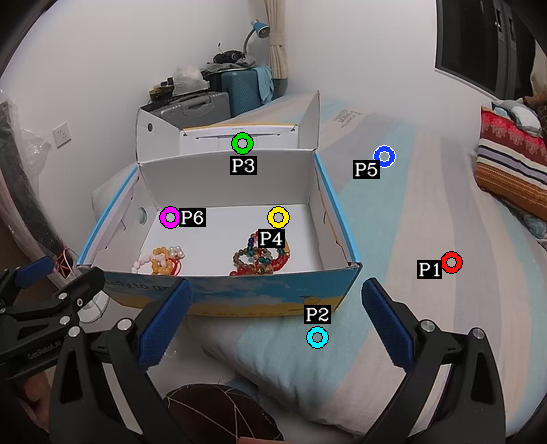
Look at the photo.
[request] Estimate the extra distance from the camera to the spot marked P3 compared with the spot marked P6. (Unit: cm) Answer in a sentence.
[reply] Behind the spot marked P6, at a greater camera distance, sits the spot marked P3, by 15.5 cm.
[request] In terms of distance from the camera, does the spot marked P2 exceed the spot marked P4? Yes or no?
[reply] no
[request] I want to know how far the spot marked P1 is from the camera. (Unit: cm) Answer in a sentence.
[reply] The z-distance from the camera to the spot marked P1 is 30.8 cm.
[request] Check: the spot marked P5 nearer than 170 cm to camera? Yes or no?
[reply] yes
